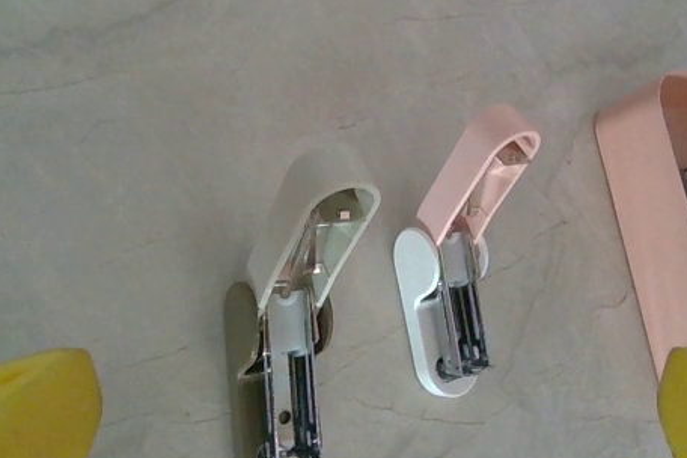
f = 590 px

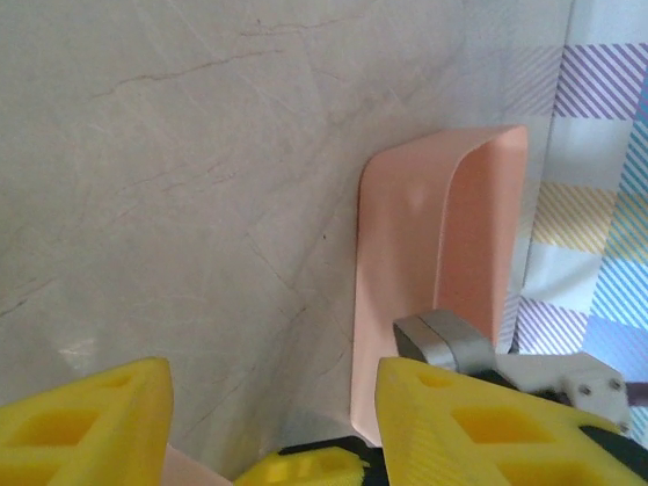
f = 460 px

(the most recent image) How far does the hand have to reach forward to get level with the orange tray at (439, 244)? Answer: 94 mm
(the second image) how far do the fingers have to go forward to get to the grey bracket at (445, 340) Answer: 52 mm
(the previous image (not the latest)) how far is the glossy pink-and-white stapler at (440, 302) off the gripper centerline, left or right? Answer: 24 mm right
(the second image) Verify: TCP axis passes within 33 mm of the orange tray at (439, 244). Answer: No
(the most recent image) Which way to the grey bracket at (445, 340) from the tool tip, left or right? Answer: Right
